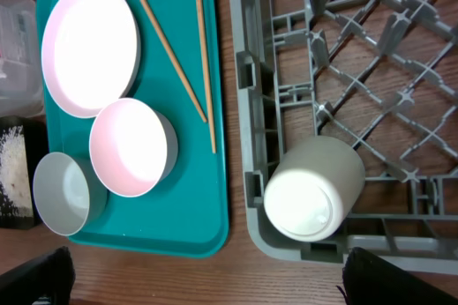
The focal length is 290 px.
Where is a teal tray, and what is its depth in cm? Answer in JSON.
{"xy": [169, 221], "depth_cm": 38.4}
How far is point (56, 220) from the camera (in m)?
0.428
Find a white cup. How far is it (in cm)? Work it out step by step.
Position in the image: (70, 190)
Opposite edges: (45, 156), (85, 223)
Span in pixels = √((85 - 45)² + (223 - 156)²) = 78 px
Physical span ≈ 11.6 cm
Depth = focal length · physical span / span in pixels = 290 · 11.6 / 78 = 43.1 cm
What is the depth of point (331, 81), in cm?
28.7
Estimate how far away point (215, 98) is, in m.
0.335
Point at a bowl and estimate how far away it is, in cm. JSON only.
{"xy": [134, 145], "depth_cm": 38.9}
